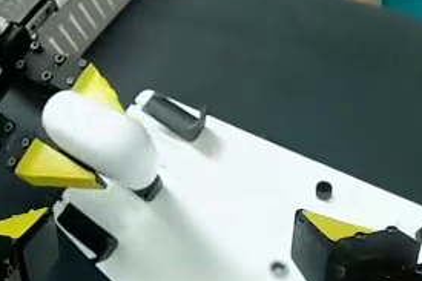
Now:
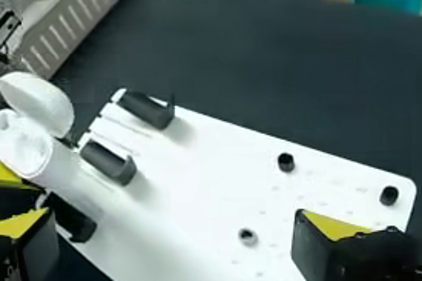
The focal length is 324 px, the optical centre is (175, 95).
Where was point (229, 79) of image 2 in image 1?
[264, 88]
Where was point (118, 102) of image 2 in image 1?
[144, 107]
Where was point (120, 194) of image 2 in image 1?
[144, 209]
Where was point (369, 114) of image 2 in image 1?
[410, 140]
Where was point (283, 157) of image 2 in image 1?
[321, 185]
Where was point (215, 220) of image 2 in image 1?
[244, 244]
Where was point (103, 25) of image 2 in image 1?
[126, 14]
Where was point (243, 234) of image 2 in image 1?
[274, 265]
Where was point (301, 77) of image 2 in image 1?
[342, 93]
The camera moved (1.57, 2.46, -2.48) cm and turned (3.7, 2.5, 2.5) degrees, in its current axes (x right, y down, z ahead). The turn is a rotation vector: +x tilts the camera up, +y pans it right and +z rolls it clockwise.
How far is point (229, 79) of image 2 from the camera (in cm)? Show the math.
Same point in image 1: (264, 88)
Lens distortion: small
With the camera's turn undone = (264, 88) rotated by (-3.7, -2.5, -2.5) degrees = (249, 105)
Shift in y = 105 - 79 = 26 px
Pixels from centre = 105 - 95 = 10 px
Depth = (focal length * move down - pixels from centre * move ahead) / shift = (324 * 2.46 - 10 * (-2.48)) / 26 = (797.04 - (-24.8)) / 26 = 821.84 / 26 = 31.6 cm
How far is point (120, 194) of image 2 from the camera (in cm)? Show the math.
Same point in image 1: (144, 209)
Lens distortion: too large to triangulate
Depth ≈ 26.6 cm
